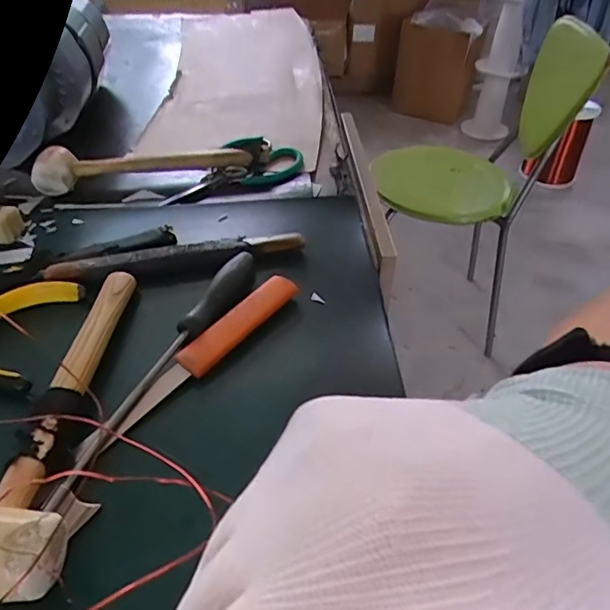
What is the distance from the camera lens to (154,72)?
100.4 centimetres

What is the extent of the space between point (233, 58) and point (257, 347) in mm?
907

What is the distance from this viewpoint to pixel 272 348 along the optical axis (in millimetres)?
423

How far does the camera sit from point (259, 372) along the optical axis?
41.2cm

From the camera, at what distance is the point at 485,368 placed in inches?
58.84

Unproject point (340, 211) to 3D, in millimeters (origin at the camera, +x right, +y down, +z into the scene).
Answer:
(37, -99, 547)

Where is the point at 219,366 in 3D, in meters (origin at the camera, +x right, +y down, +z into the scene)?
(-0.068, 0.049, 0.408)

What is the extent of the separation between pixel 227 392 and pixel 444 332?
1244 mm

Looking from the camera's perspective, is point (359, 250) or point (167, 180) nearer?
point (359, 250)

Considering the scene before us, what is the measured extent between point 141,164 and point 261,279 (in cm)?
25.2

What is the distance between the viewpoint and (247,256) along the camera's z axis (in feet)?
1.563

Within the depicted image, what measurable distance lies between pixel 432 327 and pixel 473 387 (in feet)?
0.686

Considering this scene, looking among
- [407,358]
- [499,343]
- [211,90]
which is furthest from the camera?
[499,343]

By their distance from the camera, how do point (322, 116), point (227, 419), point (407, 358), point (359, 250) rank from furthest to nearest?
point (407, 358)
point (322, 116)
point (359, 250)
point (227, 419)

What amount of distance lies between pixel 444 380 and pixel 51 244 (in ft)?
3.783

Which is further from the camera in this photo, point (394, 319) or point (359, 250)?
point (394, 319)

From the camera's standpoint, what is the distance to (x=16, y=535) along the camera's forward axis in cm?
26.2

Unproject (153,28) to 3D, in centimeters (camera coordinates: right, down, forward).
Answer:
(-33.9, -62.0, 116.4)

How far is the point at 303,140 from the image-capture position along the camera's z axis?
70.2cm

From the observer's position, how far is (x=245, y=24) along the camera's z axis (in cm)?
110.8

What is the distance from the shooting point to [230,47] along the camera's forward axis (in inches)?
44.18

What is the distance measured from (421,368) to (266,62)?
0.878 m

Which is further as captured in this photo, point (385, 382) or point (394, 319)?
point (394, 319)
